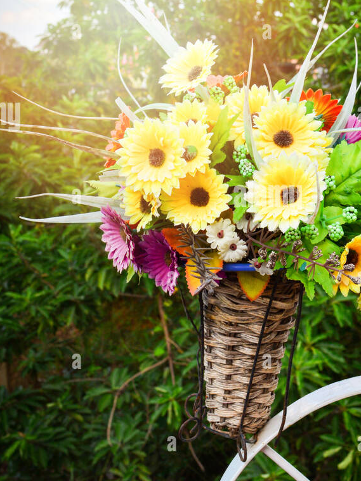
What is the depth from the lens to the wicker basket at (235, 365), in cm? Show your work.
Edge pixels: (233, 275), (224, 431)
True size across the view ≈ 24.7 cm
Size in the image = √((233 − 224)² + (431 − 275)²) = 156 px
Focal length ≈ 590 px
Depth = focal length × true size ÷ size in the image = 590 × 24.7 ÷ 156 = 93.4 cm
